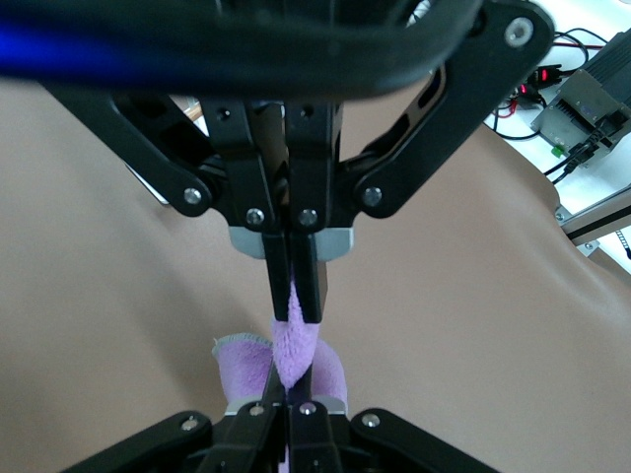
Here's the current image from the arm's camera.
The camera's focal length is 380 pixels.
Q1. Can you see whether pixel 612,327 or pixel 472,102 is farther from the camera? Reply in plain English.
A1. Between pixel 472,102 and pixel 612,327, the one that lies farther from the camera is pixel 612,327.

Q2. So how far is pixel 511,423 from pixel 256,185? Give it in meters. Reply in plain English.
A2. As the crow flies, pixel 511,423 to pixel 256,185 is 0.540 m.

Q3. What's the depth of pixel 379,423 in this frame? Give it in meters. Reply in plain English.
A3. From the lens, pixel 379,423 is about 0.107 m away.

